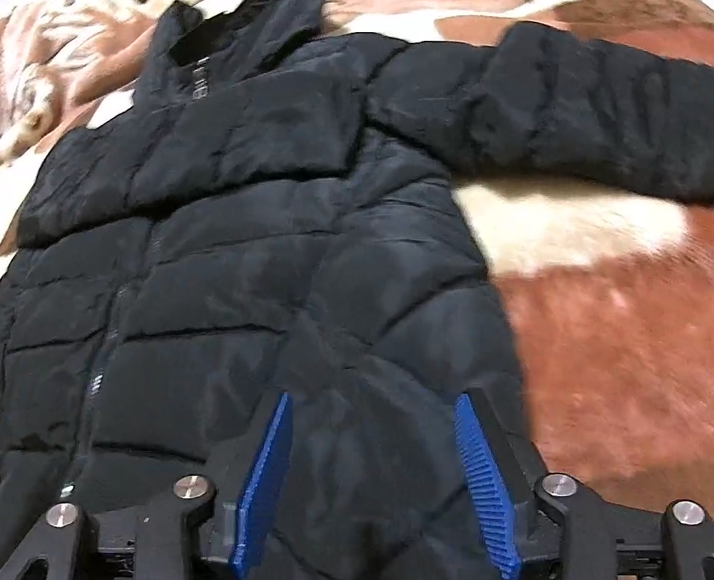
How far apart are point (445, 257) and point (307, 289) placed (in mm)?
82

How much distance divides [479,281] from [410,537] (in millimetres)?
129

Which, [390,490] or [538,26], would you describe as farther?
[538,26]

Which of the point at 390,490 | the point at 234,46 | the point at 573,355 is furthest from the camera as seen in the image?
the point at 234,46

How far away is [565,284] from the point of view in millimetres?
262

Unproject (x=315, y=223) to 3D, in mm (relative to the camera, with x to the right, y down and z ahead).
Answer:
(-28, -44, 295)

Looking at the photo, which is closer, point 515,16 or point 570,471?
point 570,471

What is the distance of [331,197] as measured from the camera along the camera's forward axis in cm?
30.8

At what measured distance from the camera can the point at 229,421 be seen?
8.76 inches

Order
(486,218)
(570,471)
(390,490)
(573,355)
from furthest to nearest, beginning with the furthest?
(486,218) → (573,355) → (570,471) → (390,490)

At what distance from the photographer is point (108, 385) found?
253 millimetres

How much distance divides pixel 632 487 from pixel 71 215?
488 millimetres

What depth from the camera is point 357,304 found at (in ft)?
0.777

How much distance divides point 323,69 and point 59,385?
357 mm

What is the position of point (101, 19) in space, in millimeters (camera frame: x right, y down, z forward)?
(-494, -514, 639)

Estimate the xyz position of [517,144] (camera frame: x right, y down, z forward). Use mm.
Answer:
(108, -99, 279)

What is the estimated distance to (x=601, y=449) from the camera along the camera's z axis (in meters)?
0.192

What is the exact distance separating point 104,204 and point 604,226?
413mm

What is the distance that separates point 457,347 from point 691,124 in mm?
254

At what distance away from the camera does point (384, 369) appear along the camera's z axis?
0.201m

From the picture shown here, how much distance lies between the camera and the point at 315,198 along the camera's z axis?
0.310 m

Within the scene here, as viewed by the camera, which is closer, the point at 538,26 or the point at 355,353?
the point at 355,353

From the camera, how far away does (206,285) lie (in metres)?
0.283
